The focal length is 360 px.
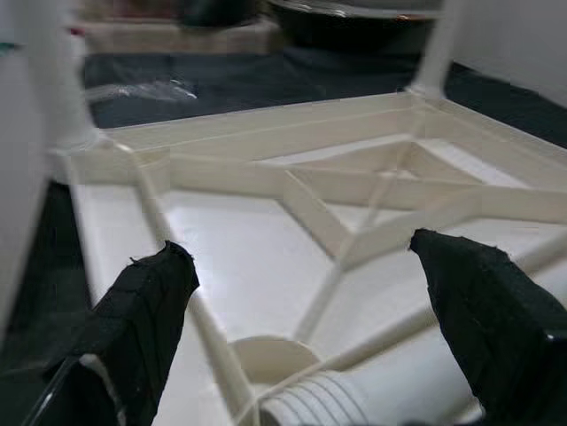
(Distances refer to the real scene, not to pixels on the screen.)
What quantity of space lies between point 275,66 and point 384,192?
1.769ft

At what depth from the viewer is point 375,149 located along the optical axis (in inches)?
16.31

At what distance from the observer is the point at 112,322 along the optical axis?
63mm

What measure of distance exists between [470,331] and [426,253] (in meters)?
0.026

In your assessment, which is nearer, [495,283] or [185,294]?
[495,283]

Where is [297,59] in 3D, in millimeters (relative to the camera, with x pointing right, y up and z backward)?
(19, 340, -800)

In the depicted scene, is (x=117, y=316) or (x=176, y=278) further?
(x=176, y=278)

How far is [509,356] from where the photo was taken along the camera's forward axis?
0.214ft

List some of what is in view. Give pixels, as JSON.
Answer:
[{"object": "empty round leg socket", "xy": [270, 359]}]

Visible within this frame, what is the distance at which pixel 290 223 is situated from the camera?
303mm

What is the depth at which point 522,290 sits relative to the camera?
6.7 centimetres

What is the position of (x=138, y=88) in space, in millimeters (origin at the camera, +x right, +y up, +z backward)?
(-245, 201, -581)

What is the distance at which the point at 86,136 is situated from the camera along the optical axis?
0.329m

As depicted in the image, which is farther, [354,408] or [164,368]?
[354,408]

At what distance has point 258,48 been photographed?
106.4 cm

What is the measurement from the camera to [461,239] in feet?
0.293

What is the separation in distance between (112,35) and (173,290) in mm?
1042

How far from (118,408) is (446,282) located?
7.5cm
